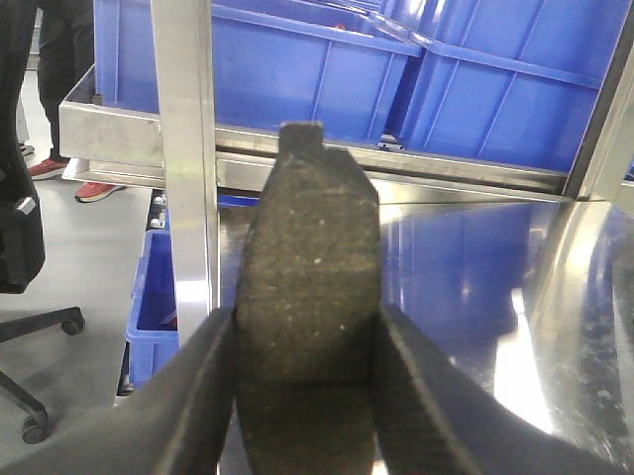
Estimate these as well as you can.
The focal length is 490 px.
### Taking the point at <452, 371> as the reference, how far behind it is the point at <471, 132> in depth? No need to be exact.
71 cm.

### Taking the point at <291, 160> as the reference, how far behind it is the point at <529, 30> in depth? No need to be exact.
62 cm.

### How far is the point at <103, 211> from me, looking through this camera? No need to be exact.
220 cm.

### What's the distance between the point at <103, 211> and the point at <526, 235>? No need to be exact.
195 cm.

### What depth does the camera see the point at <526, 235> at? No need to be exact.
67 cm.

